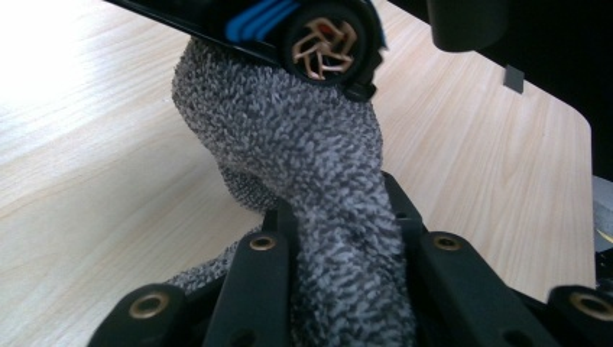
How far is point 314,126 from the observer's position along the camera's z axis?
3.08 inches

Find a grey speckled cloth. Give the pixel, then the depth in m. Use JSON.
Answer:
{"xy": [304, 158], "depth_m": 0.078}

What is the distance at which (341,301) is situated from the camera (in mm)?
63

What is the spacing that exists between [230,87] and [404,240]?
2.24 inches

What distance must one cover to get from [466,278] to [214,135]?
6.8 centimetres

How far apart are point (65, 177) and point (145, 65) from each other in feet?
0.30

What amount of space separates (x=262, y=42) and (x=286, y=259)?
52 millimetres

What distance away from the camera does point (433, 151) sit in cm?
23.1

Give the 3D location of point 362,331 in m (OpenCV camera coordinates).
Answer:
(0.011, 0.030, 0.060)

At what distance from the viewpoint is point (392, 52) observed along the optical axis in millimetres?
300

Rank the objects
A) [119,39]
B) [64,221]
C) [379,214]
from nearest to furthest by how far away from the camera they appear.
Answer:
1. [379,214]
2. [64,221]
3. [119,39]

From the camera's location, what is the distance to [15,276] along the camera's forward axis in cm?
12.1

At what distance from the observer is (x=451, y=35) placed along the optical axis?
103 mm

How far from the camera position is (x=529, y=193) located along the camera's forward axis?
233mm

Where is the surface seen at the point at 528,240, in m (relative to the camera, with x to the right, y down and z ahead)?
(0.145, 0.044, 0.204)

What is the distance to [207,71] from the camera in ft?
0.26

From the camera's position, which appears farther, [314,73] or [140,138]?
[140,138]

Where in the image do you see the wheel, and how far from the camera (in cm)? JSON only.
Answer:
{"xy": [326, 44], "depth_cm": 8.0}

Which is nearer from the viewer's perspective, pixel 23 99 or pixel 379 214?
pixel 379 214
